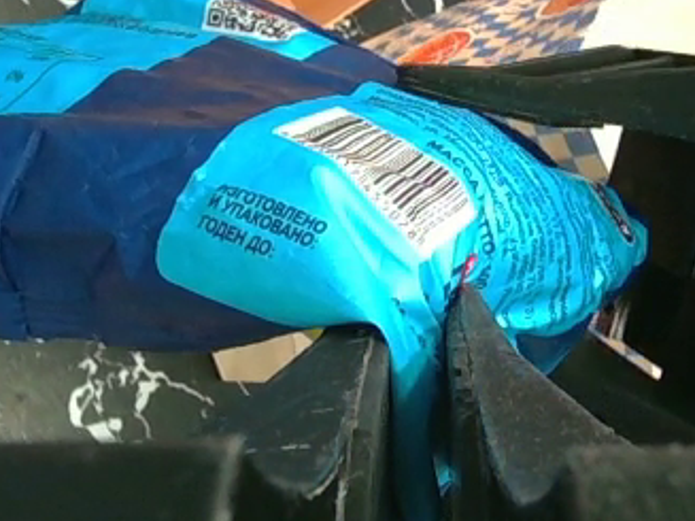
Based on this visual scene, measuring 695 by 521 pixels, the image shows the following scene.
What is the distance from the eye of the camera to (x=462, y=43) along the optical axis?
39.1cm

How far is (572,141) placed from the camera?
0.313 m

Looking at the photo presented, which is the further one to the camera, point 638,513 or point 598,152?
point 598,152

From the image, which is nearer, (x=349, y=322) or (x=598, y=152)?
(x=349, y=322)

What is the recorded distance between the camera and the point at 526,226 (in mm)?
148

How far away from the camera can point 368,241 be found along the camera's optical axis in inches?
4.63

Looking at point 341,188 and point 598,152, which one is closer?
point 341,188

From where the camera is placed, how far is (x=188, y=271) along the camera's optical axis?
12.5 centimetres

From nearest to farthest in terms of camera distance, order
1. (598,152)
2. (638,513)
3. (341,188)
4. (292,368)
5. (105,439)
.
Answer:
1. (638,513)
2. (292,368)
3. (341,188)
4. (598,152)
5. (105,439)

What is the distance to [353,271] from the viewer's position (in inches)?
4.47

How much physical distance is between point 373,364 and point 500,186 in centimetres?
5.8

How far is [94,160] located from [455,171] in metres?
0.058

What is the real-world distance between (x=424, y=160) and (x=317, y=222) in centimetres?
2.8

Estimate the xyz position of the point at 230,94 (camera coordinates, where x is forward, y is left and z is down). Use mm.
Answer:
(151, 21, -30)

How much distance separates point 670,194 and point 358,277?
147 millimetres

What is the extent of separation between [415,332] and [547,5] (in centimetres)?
31.1

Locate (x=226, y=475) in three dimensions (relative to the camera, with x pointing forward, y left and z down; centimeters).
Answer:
(3.4, 0.5, 0.8)

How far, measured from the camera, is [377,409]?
88mm

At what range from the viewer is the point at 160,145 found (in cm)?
13.4

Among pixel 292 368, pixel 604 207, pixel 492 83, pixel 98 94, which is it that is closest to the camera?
pixel 292 368

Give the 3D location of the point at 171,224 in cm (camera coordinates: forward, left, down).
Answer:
(12.7, 2.6, -0.6)

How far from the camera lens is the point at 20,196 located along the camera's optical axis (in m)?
0.139
